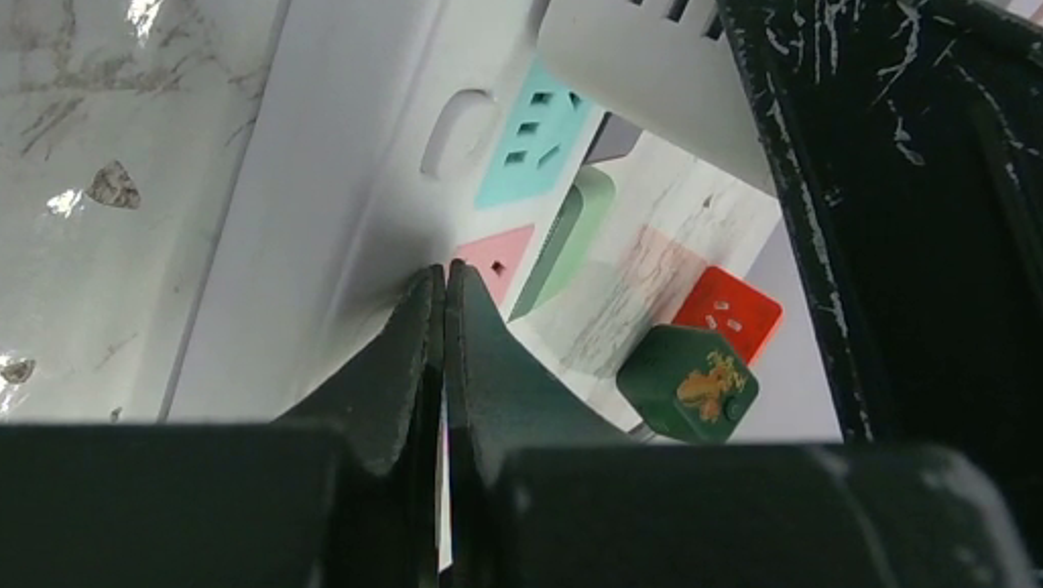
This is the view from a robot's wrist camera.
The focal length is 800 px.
1. In a depth visualization where nearer surfaces are drawn brighter, which would appear darker, the green cube near x=688, y=383 or the blue outlet?
The green cube.
2. Compared with panning left, does panning the camera right carry less or more chance of the green cube near x=688, y=383 blocking the middle of the view?
More.
